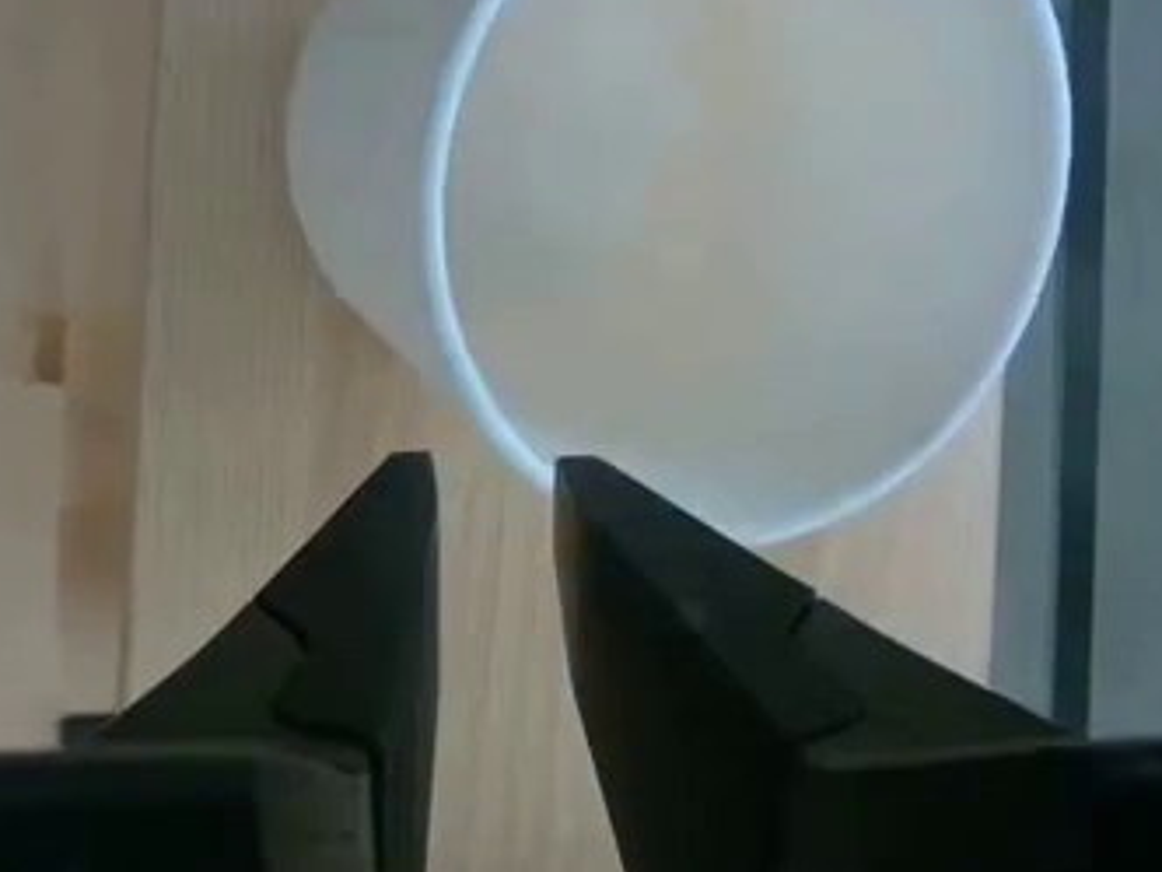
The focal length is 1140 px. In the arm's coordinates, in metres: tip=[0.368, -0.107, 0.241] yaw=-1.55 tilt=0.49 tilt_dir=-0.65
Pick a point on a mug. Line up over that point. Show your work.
Mug: pixel (701, 173)
Where the gripper would land: (292, 430)
Error right in the image ≈ 0.055 m
Error up in the image ≈ 0.044 m
Image right, in the arm's axes = (cos(yaw), sin(yaw)) = (cos(-1.55), sin(-1.55)) = (0.021, -1.000)
Image up, in the arm's axes = (-sin(yaw), cos(yaw)) = (1.000, 0.021)
Move = error right · image right + error up · image up = 0.055 · (0.021, -1.000) + 0.044 · (1.000, 0.021) = (0.045, -0.054) m
New position = tip + move = (0.368, -0.107) + (0.045, -0.054) = (0.413, -0.161) m
Distance to move = √(0.045² + (-0.054)²) = 0.070 m
Lined up to begin with (within 0.02 m)? 0.070 ≥ 0.02, so no
